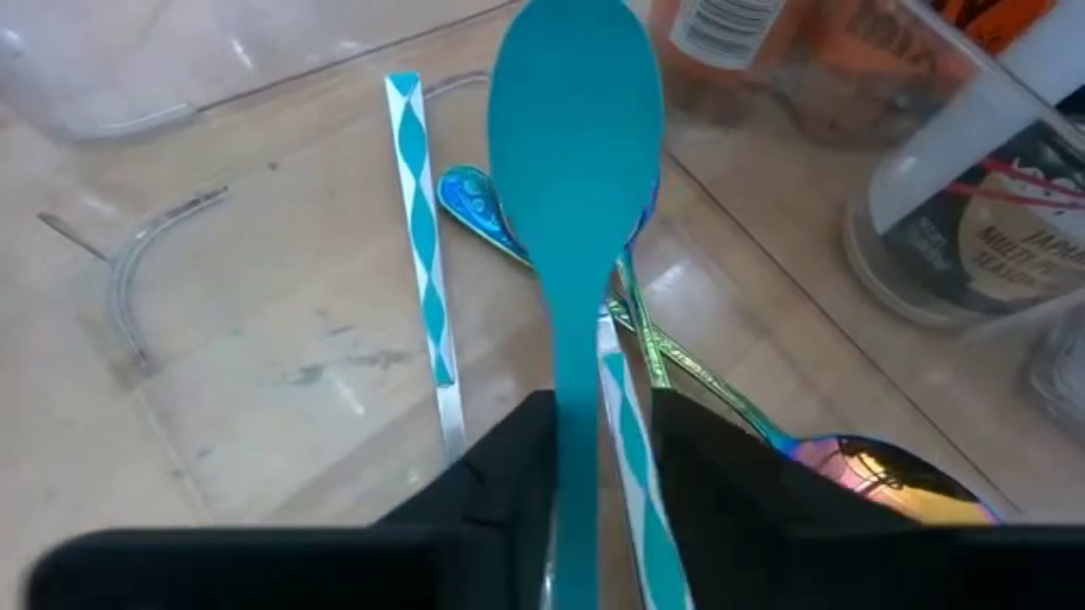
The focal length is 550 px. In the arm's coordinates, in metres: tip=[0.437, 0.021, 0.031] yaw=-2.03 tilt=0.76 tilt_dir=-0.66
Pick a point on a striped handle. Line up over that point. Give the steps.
Striped handle: pixel (646, 524)
Going straight down, the gripper lands at: (598, 406)
Gap right in the image ≈ 0.019 m
Gap up in the image ≈ -0.022 m
Image right, in the arm's axes = (cos(yaw), sin(yaw)) = (cos(-2.03), sin(-2.03)) = (-0.443, -0.896)
Image up, in the arm's axes = (-sin(yaw), cos(yaw)) = (0.896, -0.443)
Move = gap right × image right + gap up × image up = 0.019 × (-0.443, -0.896) + (-0.022) × (0.896, -0.443) = (-0.028, -0.007) m
Goal = tip + move = (0.437, 0.021) + (-0.028, -0.007) = (0.409, 0.014) m
Length of the move = √((-0.028)² + (-0.007)²) = 0.029 m
Lined up before moving (within 0.02 m)? 0.029 ≥ 0.02, so no
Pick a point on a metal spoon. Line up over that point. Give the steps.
Metal spoon: pixel (868, 465)
Going straight down, the gripper lands at: (598, 406)
Gap right in the image ≈ 0.080 m
Gap up in the image ≈ -0.008 m
Image right, in the arm's axes = (cos(yaw), sin(yaw)) = (cos(-2.03), sin(-2.03)) = (-0.443, -0.896)
Image up, in the arm's axes = (-sin(yaw), cos(yaw)) = (0.896, -0.443)
Move = gap right × image right + gap up × image up = 0.080 × (-0.443, -0.896) + (-0.008) × (0.896, -0.443) = (-0.043, -0.068) m
Goal = tip + move = (0.437, 0.021) + (-0.043, -0.068) = (0.394, -0.047) m
Length of the move = √((-0.043)² + (-0.068)²) = 0.080 m
Lined up before moving (within 0.02 m)? 0.080 ≥ 0.02, so no
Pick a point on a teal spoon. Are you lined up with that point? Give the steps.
Teal spoon: pixel (573, 90)
Going straight down, the gripper lands at: (598, 406)
Gap right in the image ≈ -0.011 m
Gap up in the image ≈ 0.051 m
Image right, in the arm's axes = (cos(yaw), sin(yaw)) = (cos(-2.03), sin(-2.03)) = (-0.443, -0.896)
Image up, in the arm's axes = (-sin(yaw), cos(yaw)) = (0.896, -0.443)
Move = gap right × image right + gap up × image up = -0.011 × (-0.443, -0.896) + 0.051 × (0.896, -0.443) = (0.051, -0.013) m
Goal = tip + move = (0.437, 0.021) + (0.051, -0.013) = (0.488, 0.008) m
Length of the move = √(0.051² + (-0.013)²) = 0.053 m
Lined up (within 0.02 m)? 0.053 ≥ 0.02, so no
